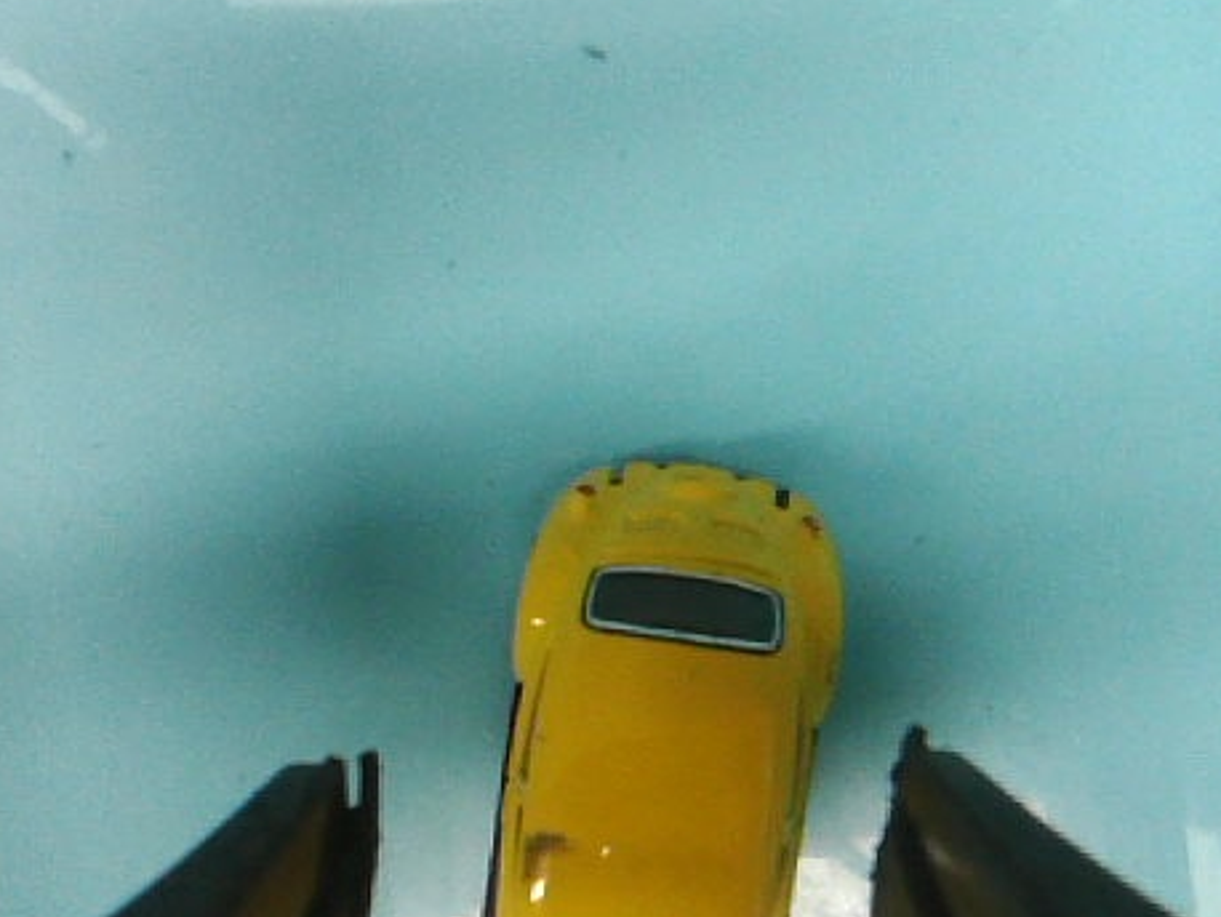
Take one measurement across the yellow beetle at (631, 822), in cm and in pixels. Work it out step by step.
Real size ≈ 3.8 cm
Edges: (502, 803), (798, 847)
Size in pixels = √((798 − 502)² + (847 − 803)²) = 299 px
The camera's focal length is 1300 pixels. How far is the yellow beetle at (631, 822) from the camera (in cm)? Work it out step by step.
Distance = focal length × real size ÷ size in pixels = 1300 × 3.8 ÷ 299 = 16.5 cm
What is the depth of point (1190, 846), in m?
0.200
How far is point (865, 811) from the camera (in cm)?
20.2
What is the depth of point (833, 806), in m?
0.202
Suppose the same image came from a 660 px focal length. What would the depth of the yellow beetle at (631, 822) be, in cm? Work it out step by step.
Distance = focal length × real size ÷ size in pixels = 660 × 3.8 ÷ 299 = 8.4 cm
